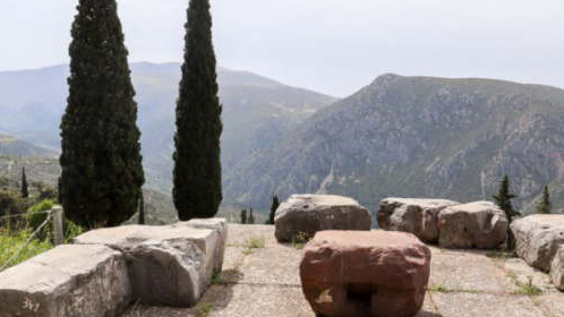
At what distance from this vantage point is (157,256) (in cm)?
625

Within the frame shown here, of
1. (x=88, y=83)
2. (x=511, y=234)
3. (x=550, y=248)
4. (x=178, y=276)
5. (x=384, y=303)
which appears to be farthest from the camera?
(x=88, y=83)

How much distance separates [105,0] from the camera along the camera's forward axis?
43.0 ft

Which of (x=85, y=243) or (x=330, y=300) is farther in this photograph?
(x=85, y=243)

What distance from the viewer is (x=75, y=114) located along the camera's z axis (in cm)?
1292

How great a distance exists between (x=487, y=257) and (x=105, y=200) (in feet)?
32.4

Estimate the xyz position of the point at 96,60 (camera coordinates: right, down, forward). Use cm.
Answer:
(-491, -264, 1300)

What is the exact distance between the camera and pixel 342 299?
5380mm

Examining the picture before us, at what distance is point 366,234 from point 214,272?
2749 millimetres

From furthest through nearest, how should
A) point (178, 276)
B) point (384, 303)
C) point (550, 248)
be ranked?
1. point (550, 248)
2. point (178, 276)
3. point (384, 303)

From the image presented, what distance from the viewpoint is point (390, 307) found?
5202 millimetres

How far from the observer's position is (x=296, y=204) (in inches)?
411

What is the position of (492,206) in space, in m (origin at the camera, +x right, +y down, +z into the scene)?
(4.83, 1.11, 9.61)

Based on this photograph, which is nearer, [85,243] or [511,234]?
[85,243]

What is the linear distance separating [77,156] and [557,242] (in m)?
11.7

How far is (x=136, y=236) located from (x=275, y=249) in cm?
353

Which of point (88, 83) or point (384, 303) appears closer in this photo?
point (384, 303)

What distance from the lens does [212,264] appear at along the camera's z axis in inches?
285

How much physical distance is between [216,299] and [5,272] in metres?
2.53

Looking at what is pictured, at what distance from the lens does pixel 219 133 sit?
619 inches

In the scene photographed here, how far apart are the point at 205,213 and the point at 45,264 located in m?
10.2

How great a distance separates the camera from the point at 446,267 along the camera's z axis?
7.92m

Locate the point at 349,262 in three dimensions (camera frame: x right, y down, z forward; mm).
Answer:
(829, 1254, 5284)
